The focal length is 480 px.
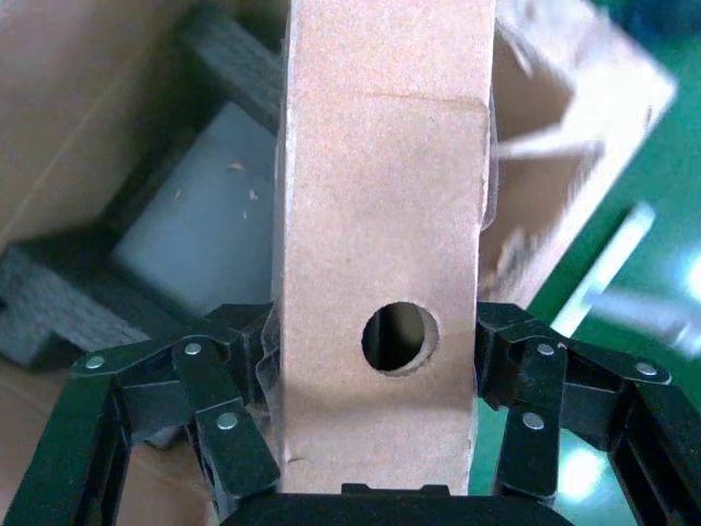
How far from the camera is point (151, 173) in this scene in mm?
490

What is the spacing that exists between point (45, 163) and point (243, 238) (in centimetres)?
19.2

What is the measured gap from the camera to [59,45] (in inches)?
12.55

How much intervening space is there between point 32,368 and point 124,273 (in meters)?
0.123

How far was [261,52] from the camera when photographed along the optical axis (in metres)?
0.395

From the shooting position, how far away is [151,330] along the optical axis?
428mm

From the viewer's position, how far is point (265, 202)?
0.504m

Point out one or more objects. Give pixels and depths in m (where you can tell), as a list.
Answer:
- box [381,218]
- carton [39,164]: 0.374 m

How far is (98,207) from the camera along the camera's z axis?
483mm

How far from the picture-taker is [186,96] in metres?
0.480

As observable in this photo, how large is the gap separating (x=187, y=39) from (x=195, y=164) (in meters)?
0.129

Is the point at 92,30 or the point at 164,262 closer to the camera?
the point at 92,30

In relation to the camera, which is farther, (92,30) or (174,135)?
(174,135)

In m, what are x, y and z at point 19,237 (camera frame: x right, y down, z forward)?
(-0.286, -0.022, 0.405)

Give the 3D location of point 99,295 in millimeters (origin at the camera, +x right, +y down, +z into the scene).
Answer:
(-224, 29, 420)

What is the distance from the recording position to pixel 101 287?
44.2 centimetres

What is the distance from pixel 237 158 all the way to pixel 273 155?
0.124 feet
